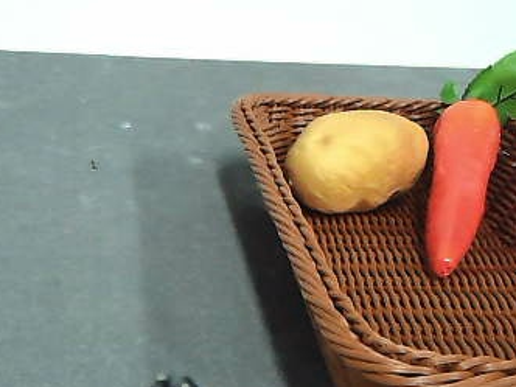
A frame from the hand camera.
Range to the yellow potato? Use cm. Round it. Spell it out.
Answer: forty-one centimetres
